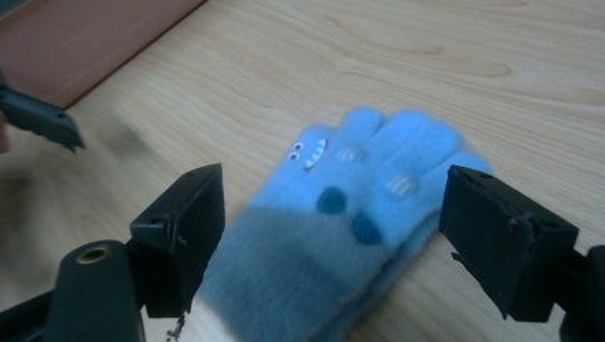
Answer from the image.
Of the two, the surface at [227, 304] and the surface at [107, 114], the farther is the surface at [107, 114].
Seen from the camera, the surface at [66, 67] lies at a depth of 243 mm.
Relative to the camera, the surface at [434, 193] sits at a depth of 136 mm.
Seen from the camera, of the surface at [358, 150] and the surface at [229, 61] the further one is the surface at [229, 61].
In the real scene, the surface at [227, 304] and the surface at [538, 106] are separated by 181 mm, point to point.
